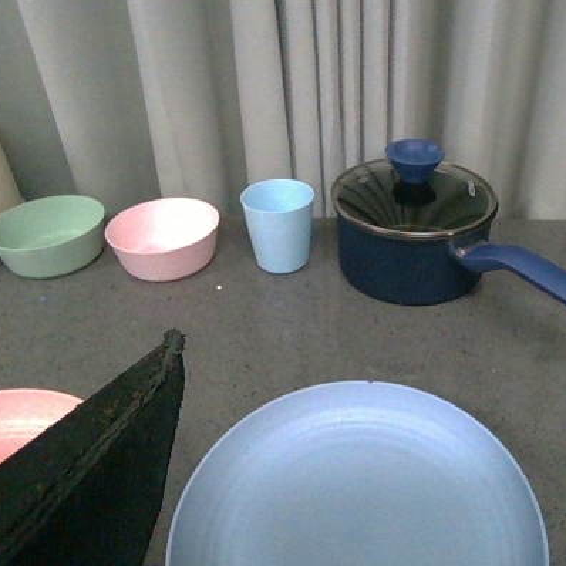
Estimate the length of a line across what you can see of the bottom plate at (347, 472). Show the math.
Physical size ≈ 21.0 cm
Edge pixels: (194, 473), (522, 473)
Size in the image = 522 − 194 = 328 px
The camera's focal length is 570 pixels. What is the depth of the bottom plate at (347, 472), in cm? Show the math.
Distance = focal length × physical size ÷ size in the image = 570 × 21.0 ÷ 328 = 36.5 cm
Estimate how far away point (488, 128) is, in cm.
68.4
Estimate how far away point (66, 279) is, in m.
0.610
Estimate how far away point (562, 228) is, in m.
0.733
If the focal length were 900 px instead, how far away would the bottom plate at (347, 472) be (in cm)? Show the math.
Distance = focal length × physical size ÷ size in the image = 900 × 21.0 ÷ 328 = 57.6 cm
